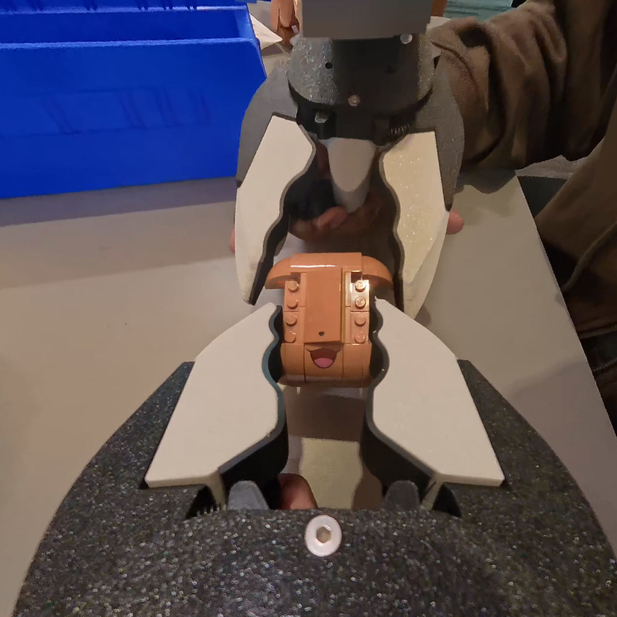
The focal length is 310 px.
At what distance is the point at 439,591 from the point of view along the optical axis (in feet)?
0.132

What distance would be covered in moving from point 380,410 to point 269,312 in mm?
59

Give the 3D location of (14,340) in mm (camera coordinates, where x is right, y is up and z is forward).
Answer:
(-191, -22, 211)

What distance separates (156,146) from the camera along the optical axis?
0.254 m

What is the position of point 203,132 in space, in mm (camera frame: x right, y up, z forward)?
(-80, 134, 250)

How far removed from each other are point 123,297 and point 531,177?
0.529m

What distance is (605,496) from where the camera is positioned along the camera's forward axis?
0.537 ft

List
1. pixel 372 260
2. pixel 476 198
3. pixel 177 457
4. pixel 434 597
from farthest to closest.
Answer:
pixel 476 198, pixel 372 260, pixel 177 457, pixel 434 597

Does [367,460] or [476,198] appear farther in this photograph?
[476,198]

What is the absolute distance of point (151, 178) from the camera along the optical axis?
279mm

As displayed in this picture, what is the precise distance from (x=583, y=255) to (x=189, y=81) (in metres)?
0.298

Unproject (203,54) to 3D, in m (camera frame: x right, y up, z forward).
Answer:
(-0.064, 0.156, 0.204)

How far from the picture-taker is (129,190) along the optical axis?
11.12 inches

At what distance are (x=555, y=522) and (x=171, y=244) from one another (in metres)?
0.269

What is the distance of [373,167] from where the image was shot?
0.615 ft

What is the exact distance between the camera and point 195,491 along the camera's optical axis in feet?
0.194

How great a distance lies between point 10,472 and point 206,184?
242 millimetres

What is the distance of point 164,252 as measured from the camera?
24.9 cm

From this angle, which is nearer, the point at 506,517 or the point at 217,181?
the point at 506,517

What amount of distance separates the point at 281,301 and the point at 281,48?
0.375m

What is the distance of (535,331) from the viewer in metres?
0.218

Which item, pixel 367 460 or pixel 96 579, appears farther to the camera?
pixel 367 460

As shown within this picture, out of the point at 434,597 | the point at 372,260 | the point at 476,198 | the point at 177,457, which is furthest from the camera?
the point at 476,198
